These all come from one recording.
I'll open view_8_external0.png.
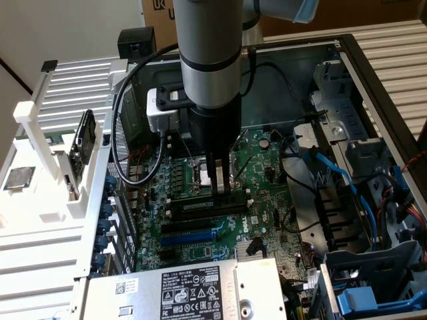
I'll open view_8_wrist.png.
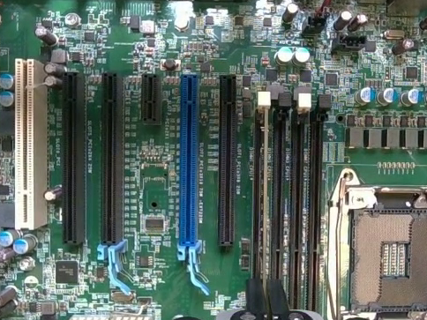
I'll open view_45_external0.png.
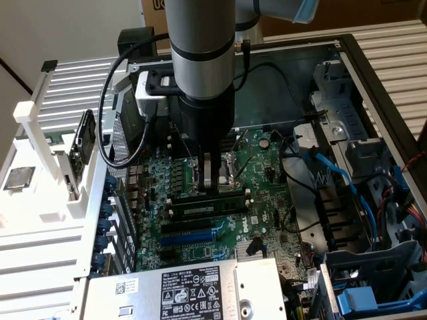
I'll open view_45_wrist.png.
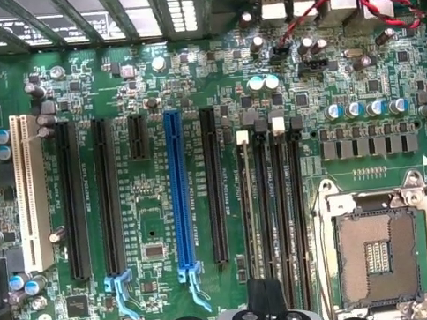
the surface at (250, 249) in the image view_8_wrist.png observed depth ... 19.5 cm
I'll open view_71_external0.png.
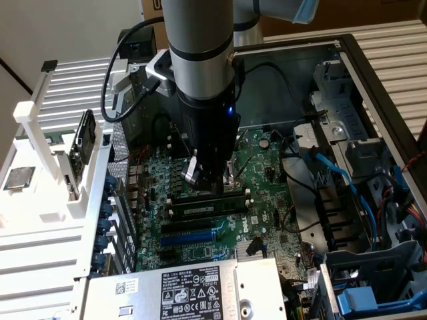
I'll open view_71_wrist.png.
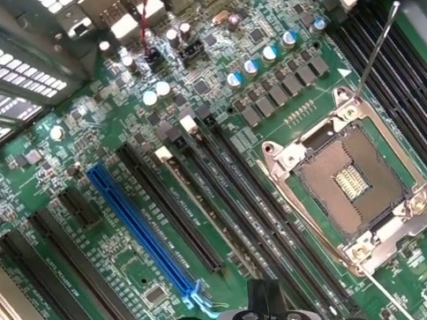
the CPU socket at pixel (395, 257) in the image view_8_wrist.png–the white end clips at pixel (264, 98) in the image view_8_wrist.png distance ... 11.8 cm
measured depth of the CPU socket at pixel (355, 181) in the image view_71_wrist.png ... 21.0 cm
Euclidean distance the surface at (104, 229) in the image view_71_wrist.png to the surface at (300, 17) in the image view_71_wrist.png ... 17.5 cm
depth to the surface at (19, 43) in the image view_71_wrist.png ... 14.1 cm
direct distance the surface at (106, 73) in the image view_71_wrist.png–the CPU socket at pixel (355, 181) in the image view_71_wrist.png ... 16.6 cm
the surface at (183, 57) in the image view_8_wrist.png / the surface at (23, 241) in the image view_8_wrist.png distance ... 13.1 cm
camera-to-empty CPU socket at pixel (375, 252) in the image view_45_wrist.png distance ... 21.0 cm
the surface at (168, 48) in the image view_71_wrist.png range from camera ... 21.1 cm
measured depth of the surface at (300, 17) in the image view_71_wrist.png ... 20.9 cm
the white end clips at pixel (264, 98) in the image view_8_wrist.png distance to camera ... 17.5 cm
